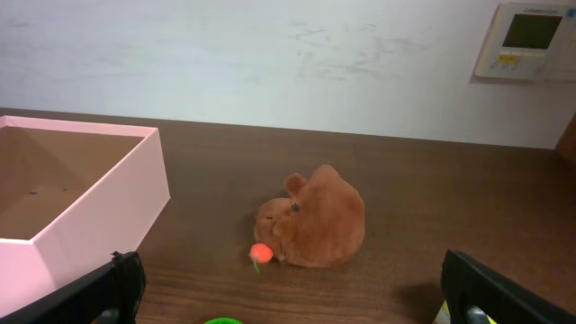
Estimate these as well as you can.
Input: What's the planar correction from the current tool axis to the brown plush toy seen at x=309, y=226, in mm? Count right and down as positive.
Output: [+22, +101]
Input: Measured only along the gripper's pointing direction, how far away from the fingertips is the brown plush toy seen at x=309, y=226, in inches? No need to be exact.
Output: 6
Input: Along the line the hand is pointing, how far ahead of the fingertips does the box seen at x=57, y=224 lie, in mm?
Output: 90
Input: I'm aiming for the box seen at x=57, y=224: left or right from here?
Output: left
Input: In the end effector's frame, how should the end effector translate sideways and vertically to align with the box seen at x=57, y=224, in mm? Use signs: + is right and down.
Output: [-158, +52]
